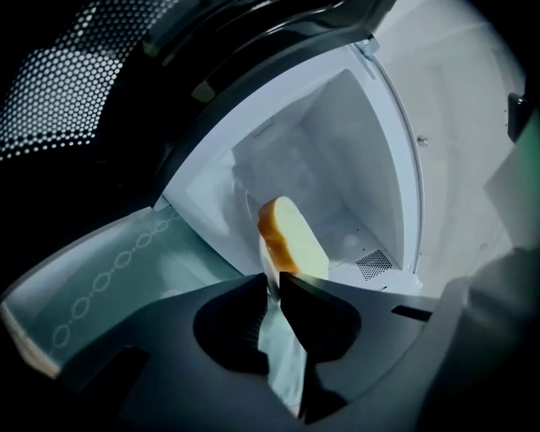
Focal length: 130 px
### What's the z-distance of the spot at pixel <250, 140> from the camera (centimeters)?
About 24.7 cm from the camera.

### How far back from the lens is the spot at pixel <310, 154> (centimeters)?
It's roughly 31.8 cm from the lens.

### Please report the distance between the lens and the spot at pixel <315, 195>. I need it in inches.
Its depth is about 14.8 in.

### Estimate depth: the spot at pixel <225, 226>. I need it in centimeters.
13.7 cm from the camera.

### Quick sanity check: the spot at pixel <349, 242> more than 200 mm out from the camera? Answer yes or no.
Yes

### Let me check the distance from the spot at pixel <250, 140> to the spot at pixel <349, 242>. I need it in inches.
Around 12.7 in.

